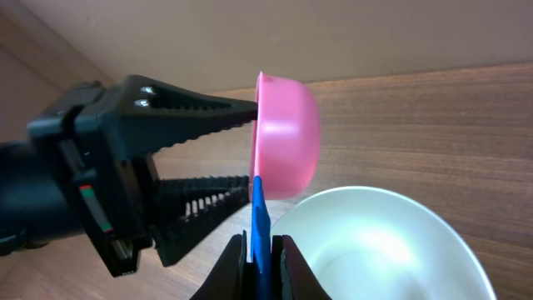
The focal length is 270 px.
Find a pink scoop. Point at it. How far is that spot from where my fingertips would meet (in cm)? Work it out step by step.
Where the fingertips would meet: at (263, 248), depth ≈ 9.5 cm
Pink scoop: at (286, 151), depth ≈ 12.5 cm
Forward = object depth - fingertip depth = 12.5 - 9.5 = 3.0 cm
Right of the fingertips ≈ 1.1 cm
Down from the fingertips ≈ -3.4 cm
Total distance = sqrt(forward^2 + right^2 + down^2) = sqrt(3.0^2 + 1.1^2 + (-3.4)^2) = 4.7 cm
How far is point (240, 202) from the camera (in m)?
0.178
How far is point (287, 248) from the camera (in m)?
0.079
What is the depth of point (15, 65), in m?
0.610
